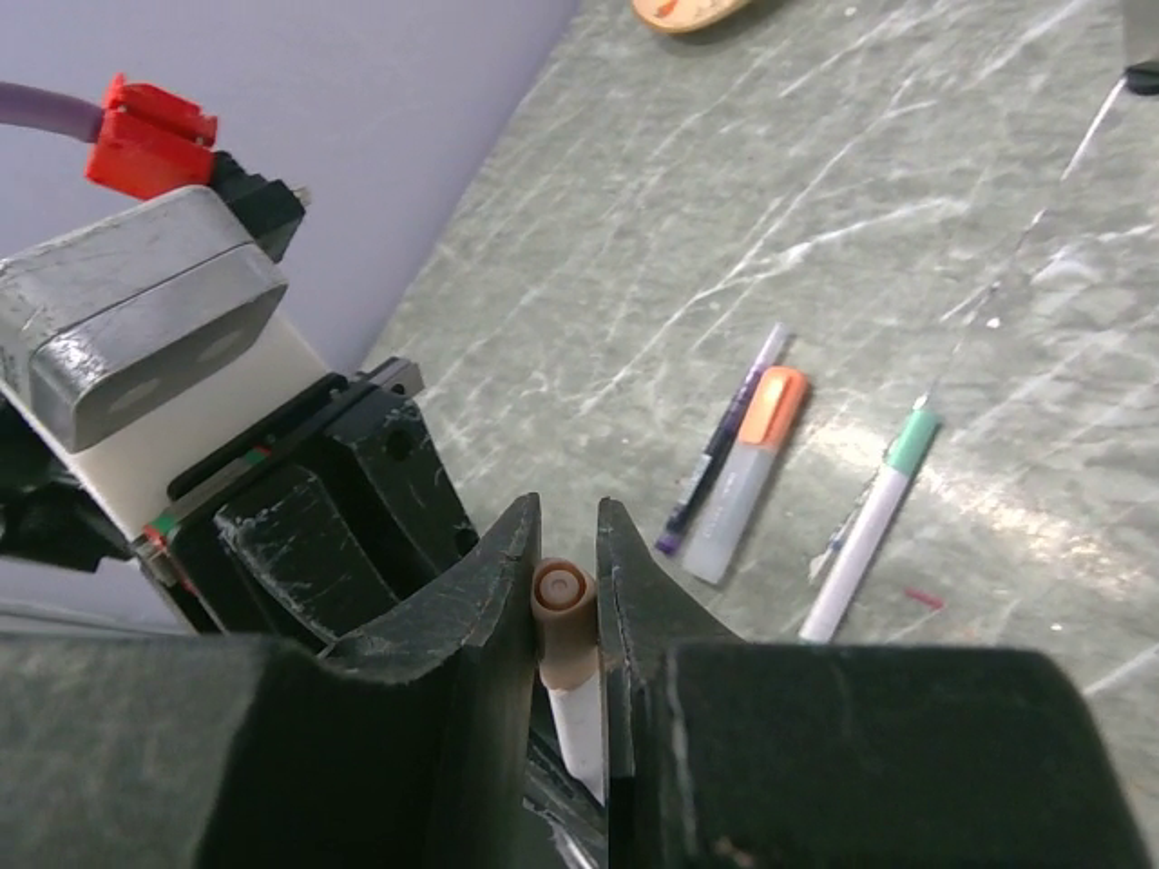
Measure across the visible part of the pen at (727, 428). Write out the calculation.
Physical span ≈ 14.0 cm
Endpoints: (663, 553), (782, 325)
Span in pixels = √((782 − 663)² + (553 − 325)²) = 257 px
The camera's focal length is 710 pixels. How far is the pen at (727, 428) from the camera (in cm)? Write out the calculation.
Distance = focal length × physical span / span in pixels = 710 × 14.0 / 257 = 38.7 cm
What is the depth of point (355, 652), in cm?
7.3
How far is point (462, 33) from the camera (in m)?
0.665
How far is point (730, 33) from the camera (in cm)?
52.4
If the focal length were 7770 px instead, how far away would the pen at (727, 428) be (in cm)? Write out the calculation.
Distance = focal length × physical span / span in pixels = 7770 × 14.0 / 257 = 423.3 cm
